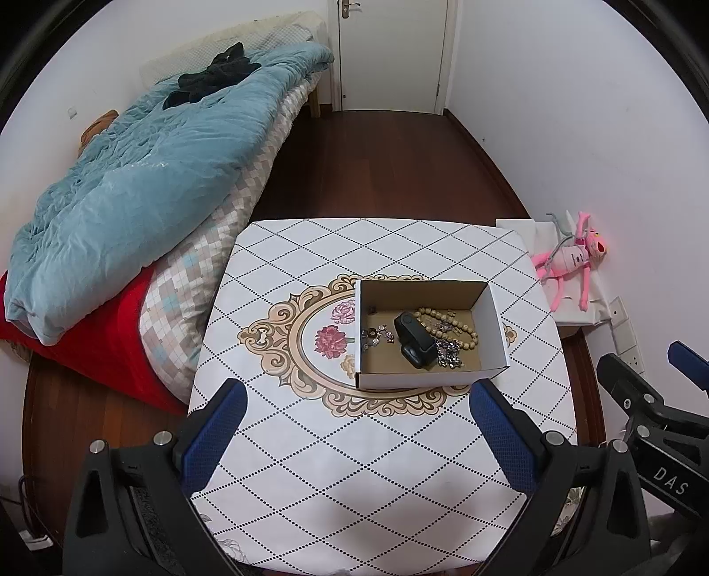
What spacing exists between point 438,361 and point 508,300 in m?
0.167

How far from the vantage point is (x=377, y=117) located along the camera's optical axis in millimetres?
1726

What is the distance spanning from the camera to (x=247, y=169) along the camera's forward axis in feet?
1.908

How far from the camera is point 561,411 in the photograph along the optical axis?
0.954ft

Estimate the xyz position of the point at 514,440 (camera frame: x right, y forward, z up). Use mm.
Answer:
(52, 70, -46)

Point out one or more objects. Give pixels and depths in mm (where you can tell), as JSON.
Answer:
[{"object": "blue quilt", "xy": [133, 177]}, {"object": "table", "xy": [336, 487], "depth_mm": 260}, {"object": "black watch-like band", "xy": [414, 339]}, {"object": "open white cardboard box", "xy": [494, 325], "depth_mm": 304}, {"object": "wooden bead bracelet", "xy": [447, 320]}, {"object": "silver chain", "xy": [447, 354]}]

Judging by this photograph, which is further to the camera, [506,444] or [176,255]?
[176,255]

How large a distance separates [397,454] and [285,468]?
0.134 metres

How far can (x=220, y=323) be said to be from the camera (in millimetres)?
368

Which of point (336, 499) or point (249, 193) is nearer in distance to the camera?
point (336, 499)

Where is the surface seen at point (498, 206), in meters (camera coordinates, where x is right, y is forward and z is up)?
(0.713, 1.183, 0.477)

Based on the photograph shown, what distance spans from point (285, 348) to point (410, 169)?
1292 millimetres

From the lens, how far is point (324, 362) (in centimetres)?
34.2

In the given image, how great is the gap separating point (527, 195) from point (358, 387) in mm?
1208

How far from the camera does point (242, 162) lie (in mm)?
494

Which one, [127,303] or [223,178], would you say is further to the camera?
[223,178]

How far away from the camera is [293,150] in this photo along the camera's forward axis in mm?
1429

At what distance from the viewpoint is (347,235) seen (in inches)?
17.93
